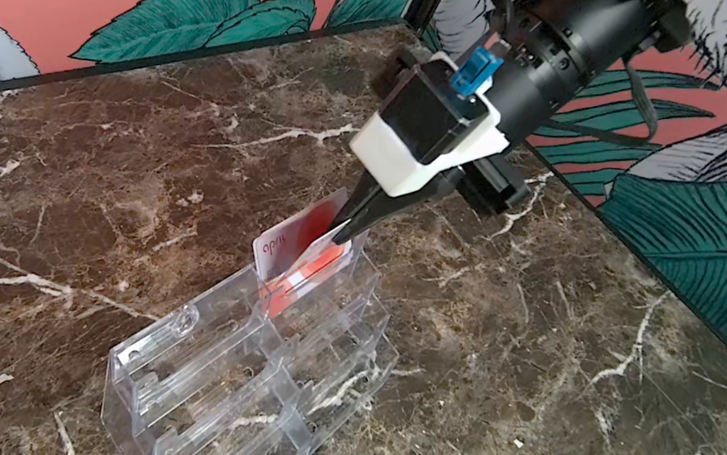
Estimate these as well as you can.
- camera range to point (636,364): 58.6 centimetres.
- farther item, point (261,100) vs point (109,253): Point (261,100).
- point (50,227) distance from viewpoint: 39.3 centimetres.
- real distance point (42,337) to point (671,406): 55.8 centimetres.
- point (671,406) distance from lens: 57.3 centimetres.
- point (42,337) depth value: 34.6 centimetres.
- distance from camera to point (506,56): 29.4 centimetres.
